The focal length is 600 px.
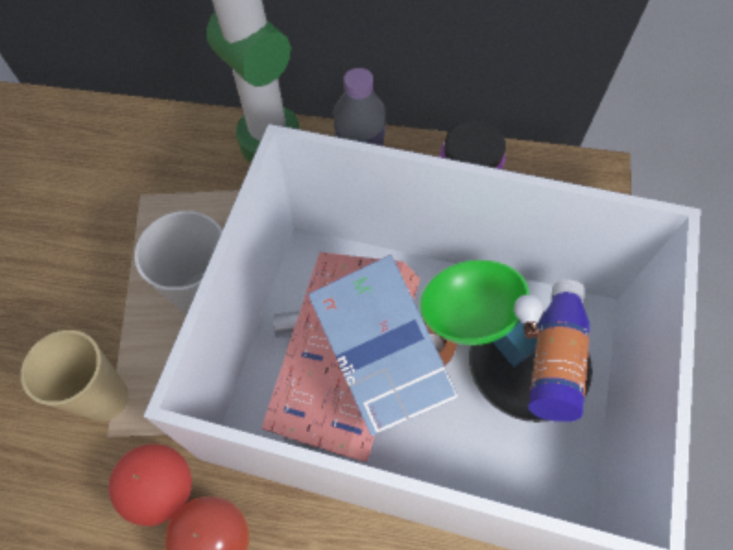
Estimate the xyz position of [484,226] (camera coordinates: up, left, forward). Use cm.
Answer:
(4.9, -12.1, 63.0)

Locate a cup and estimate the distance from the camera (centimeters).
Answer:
(69,373), 60.6 centimeters

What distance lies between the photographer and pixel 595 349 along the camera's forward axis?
657mm

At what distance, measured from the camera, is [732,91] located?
1.972m

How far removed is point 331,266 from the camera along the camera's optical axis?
0.553 meters

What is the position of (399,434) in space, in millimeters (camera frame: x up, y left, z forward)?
(-165, -34, 614)

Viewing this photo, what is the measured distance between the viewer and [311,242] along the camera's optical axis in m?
0.724

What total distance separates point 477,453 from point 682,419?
0.684ft

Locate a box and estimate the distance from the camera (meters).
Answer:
(383,346), 0.447 meters

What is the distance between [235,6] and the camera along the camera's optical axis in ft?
1.931

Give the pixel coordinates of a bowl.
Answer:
(473, 301)

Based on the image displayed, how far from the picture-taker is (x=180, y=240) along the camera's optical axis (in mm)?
651

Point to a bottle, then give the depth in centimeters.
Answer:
(562, 357), 53.2 centimeters

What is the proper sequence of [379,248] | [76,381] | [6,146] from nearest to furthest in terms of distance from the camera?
[76,381]
[379,248]
[6,146]

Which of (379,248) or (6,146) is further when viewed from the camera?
(6,146)

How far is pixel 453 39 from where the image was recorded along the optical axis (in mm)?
957

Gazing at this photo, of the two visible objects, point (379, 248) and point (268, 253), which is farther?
point (379, 248)

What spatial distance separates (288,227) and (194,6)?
0.492 m

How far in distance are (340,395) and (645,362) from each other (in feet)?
0.914

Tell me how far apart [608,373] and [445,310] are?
190mm

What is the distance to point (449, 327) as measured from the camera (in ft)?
1.983
